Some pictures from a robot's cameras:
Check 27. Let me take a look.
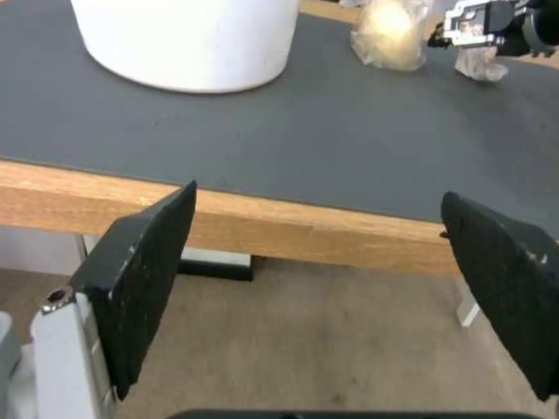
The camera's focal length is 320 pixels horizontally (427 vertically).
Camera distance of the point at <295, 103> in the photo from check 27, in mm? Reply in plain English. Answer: It's roughly 286 millimetres from the lens.
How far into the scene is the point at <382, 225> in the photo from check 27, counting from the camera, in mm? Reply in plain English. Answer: It's roughly 202 millimetres from the lens.
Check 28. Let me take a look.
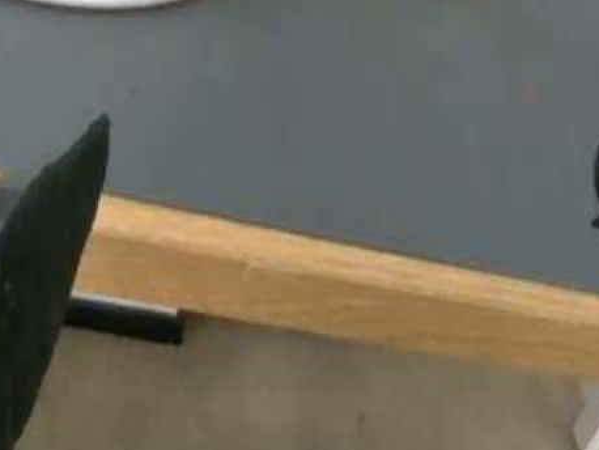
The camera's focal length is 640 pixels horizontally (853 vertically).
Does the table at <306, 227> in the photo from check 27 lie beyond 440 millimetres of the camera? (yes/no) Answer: No.
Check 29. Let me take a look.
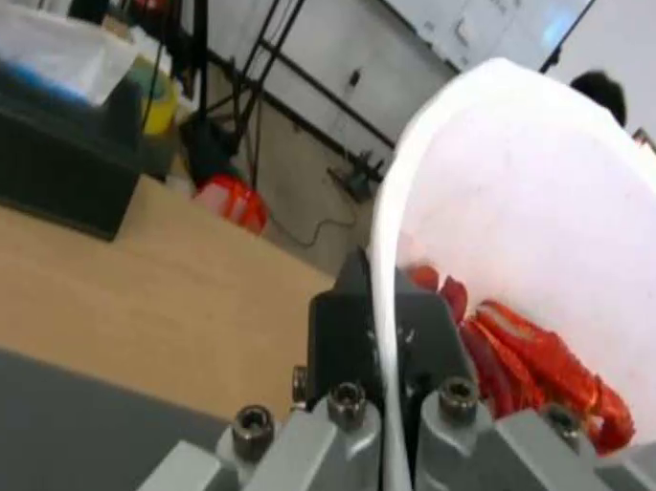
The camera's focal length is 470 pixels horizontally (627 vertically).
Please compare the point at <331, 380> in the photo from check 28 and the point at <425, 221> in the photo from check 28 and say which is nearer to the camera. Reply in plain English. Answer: The nearer one is the point at <425, 221> in the photo from check 28.
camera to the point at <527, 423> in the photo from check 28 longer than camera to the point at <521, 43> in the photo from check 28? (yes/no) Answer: Yes.
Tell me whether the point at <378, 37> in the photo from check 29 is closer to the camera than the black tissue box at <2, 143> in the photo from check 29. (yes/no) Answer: No.
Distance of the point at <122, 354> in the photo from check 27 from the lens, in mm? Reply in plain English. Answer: Roughly 81 millimetres from the viewpoint.
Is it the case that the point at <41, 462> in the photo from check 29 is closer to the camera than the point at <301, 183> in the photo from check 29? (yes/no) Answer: Yes.
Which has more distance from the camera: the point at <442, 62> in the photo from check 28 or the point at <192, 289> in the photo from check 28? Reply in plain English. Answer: The point at <442, 62> in the photo from check 28, it's more distant.
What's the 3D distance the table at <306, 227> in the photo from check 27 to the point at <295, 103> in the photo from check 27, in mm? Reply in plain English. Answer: Roughly 119 millimetres.
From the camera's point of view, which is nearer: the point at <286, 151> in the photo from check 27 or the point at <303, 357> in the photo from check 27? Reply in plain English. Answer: That's the point at <286, 151> in the photo from check 27.
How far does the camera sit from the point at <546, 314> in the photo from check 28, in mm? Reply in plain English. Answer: 247 millimetres.
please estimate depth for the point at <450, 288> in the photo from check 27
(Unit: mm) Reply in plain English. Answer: The camera is 1259 millimetres from the point at <450, 288> in the photo from check 27.
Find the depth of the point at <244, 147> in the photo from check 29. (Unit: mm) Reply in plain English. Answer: About 2420 millimetres.
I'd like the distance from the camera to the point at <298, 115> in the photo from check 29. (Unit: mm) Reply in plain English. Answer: 3118 millimetres from the camera.
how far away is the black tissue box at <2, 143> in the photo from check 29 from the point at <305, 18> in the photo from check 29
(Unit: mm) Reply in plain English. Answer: Straight line: 2625 millimetres.
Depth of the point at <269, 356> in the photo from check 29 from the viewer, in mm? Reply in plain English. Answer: The depth is 596 millimetres.
